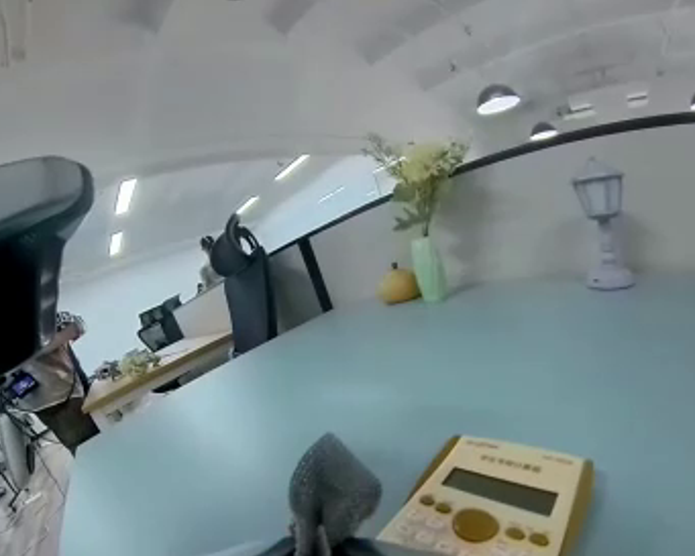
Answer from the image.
From the camera's point of view, is the small grey cloth at 331,479 or the spot at pixel 221,324 farther away? Answer: Between the spot at pixel 221,324 and the small grey cloth at 331,479, the more distant from the lens is the spot at pixel 221,324.
Find the depth of the spot at pixel 471,300. Use cm. A rough figure will do. Answer: Judging by eye, the spot at pixel 471,300 is 54 centimeters from the camera.
Ranking the calculator at 492,510 and the spot at pixel 237,269 by distance from the camera, which comes out farther? Answer: As for the calculator at 492,510 and the spot at pixel 237,269, the farther away is the spot at pixel 237,269.
